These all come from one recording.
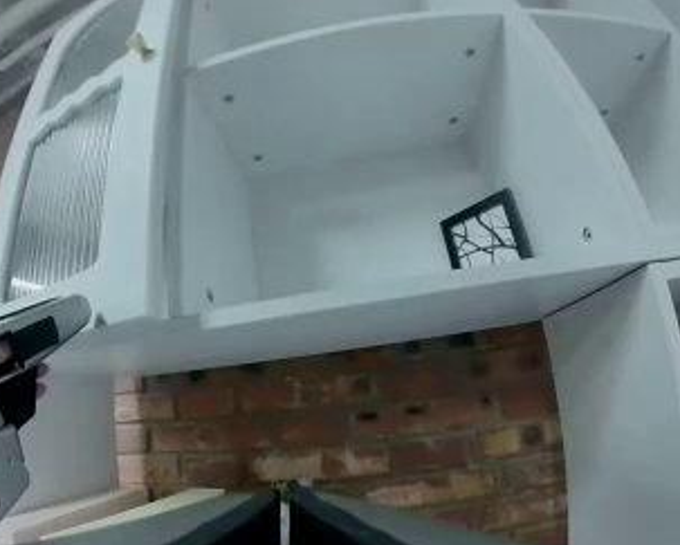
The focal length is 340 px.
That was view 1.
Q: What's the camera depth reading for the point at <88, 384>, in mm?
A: 414mm
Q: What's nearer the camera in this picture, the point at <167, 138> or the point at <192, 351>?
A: the point at <167, 138>
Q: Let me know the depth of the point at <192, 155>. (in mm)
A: 341mm
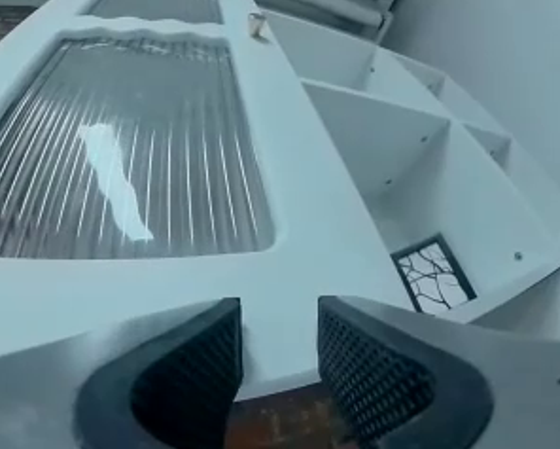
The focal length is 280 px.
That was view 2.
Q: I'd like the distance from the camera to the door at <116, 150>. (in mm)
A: 144mm
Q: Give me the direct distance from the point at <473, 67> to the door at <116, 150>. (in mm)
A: 1339mm
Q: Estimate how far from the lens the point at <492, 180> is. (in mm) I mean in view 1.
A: 498mm
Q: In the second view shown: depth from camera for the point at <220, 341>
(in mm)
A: 91mm
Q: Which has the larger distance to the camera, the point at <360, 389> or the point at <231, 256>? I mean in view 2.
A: the point at <231, 256>
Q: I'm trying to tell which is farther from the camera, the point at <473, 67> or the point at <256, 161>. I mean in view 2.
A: the point at <473, 67>
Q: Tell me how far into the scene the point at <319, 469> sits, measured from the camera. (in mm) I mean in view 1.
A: 469mm
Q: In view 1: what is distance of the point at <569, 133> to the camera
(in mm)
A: 316mm
